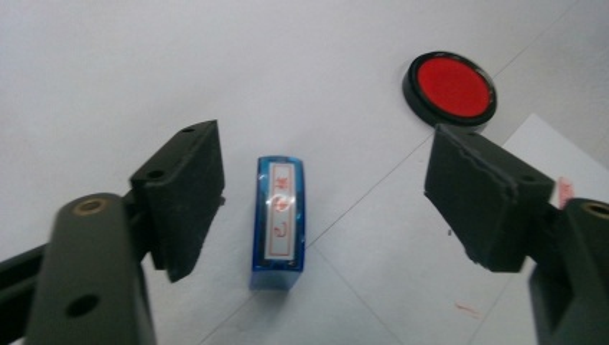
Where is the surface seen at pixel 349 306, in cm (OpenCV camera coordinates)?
(2.3, 6.8, 15.9)

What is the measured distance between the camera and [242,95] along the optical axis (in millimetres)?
208

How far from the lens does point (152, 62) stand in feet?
0.685

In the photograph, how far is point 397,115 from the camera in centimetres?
22.2

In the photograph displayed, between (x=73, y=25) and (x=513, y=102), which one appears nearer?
(x=73, y=25)

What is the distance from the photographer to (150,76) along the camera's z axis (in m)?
0.203

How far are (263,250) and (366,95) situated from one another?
0.153 m

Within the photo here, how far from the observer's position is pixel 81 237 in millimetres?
64

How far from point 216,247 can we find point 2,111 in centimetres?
14.7

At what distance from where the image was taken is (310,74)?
226 millimetres

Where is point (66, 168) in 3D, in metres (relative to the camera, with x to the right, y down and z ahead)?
(-0.129, -0.002, 0.167)

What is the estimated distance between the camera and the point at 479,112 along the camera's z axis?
0.219m

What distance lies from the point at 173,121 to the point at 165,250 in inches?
5.15

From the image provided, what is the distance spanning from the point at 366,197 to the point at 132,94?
160 mm

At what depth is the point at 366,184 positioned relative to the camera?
193 millimetres

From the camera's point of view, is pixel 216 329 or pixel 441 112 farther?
pixel 441 112
